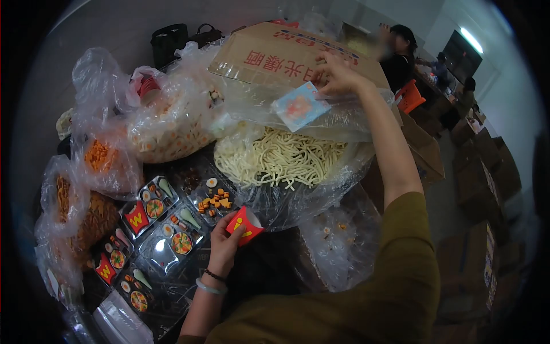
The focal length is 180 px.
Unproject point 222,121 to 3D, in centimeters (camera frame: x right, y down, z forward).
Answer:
(-16.0, -14.9, 46.5)

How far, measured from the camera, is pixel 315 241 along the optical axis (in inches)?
25.75

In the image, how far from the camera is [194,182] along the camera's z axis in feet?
1.516

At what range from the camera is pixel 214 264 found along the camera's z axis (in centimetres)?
30.2

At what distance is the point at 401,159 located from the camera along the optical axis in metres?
0.248

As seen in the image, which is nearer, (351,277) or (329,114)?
(329,114)

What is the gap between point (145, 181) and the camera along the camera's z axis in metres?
0.432

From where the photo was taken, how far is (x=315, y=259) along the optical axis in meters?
0.586

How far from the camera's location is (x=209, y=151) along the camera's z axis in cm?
51.6

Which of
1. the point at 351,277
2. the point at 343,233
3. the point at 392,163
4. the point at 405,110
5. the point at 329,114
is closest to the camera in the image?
the point at 392,163

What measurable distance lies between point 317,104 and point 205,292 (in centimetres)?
46.8

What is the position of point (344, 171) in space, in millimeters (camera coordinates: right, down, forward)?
(190, -8, 479)

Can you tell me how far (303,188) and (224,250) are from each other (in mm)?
304

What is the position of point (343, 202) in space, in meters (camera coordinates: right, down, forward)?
(0.332, 0.143, 0.841)

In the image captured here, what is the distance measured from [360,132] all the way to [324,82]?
14.9 centimetres

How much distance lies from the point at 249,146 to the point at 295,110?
17.2 cm

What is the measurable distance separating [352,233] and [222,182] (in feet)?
2.175

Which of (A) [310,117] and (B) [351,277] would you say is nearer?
(A) [310,117]

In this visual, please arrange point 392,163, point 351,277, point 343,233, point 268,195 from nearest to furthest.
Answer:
point 392,163 → point 268,195 → point 351,277 → point 343,233

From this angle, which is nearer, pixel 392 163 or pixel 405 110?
pixel 392 163

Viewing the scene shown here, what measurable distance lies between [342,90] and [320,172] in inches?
11.03

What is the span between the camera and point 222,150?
50.7 cm

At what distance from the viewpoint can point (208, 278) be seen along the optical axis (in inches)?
11.15
